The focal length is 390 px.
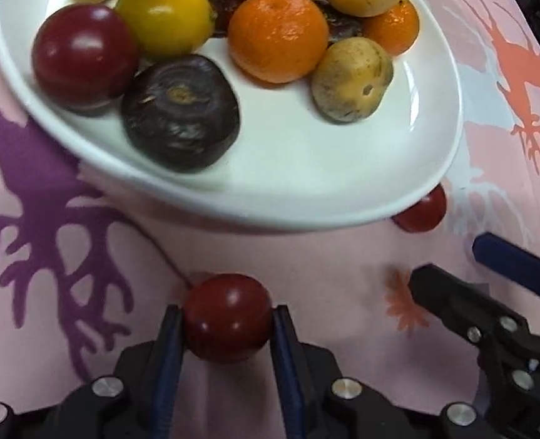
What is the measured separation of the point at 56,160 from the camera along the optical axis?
0.14 meters

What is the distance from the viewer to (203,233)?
0.497 ft

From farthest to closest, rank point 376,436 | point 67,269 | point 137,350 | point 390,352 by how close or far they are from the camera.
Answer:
1. point 390,352
2. point 67,269
3. point 137,350
4. point 376,436

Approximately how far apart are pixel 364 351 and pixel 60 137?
15.0 cm

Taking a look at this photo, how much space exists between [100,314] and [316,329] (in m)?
0.09

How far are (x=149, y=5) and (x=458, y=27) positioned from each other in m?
0.28

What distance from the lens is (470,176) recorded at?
0.750ft

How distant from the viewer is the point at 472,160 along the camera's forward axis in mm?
233

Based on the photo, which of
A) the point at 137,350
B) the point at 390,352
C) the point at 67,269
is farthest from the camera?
the point at 390,352

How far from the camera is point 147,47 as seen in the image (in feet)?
0.44

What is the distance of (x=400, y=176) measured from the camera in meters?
0.17

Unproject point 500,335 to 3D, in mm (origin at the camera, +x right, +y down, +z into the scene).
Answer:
(80, 39, 111)

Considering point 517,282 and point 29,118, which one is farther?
point 517,282

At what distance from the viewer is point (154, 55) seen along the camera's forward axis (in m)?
0.14

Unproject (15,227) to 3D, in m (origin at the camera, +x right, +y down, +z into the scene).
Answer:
(-0.095, 0.003, 0.122)

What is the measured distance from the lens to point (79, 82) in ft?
0.36

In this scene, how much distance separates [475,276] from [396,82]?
0.12m

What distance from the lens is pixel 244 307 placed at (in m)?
0.11

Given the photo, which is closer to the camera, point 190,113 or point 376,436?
point 376,436

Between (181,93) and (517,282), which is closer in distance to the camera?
(181,93)

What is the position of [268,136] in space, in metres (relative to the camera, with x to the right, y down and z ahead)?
(0.000, -0.037, 0.169)

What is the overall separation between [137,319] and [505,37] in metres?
0.42

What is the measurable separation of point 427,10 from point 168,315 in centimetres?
24.8
